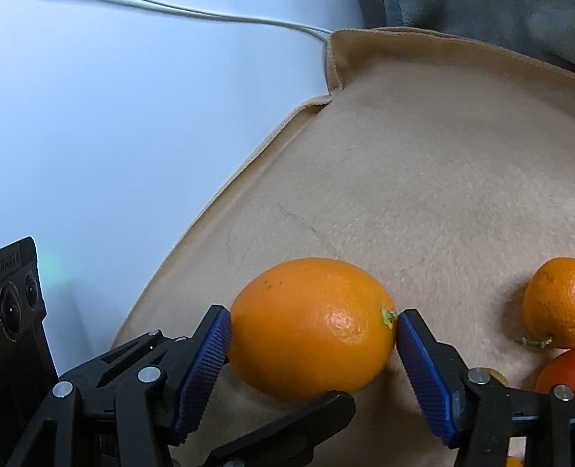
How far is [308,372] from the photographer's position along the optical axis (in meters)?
0.10

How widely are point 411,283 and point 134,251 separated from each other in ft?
0.65

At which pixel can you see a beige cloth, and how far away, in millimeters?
[461, 166], 148 millimeters

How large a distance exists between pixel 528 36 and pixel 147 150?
0.843 feet

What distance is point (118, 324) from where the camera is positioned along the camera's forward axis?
24.9 centimetres

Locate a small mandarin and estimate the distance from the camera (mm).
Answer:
(564, 301), 75 mm

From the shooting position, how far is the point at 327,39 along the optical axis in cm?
21.4

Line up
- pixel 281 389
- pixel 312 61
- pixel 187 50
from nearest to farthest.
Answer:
pixel 281 389
pixel 187 50
pixel 312 61

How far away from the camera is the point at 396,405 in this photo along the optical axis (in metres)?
0.12

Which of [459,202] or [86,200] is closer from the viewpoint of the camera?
[459,202]

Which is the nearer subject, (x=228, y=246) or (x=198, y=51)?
(x=198, y=51)

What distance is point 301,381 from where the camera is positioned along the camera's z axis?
105mm

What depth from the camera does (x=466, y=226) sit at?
0.14 meters

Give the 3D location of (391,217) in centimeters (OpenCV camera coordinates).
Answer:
(5.5, -0.9, 16.2)

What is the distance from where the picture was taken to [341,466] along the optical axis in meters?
0.12

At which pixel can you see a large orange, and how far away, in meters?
[308, 324], 0.105 meters

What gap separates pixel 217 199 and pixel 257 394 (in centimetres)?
14.7

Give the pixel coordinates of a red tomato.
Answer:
[574,378]

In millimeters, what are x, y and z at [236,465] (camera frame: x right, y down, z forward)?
(-17, 71, 77)

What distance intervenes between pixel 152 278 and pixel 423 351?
223 millimetres

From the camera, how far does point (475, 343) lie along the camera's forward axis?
11.1cm
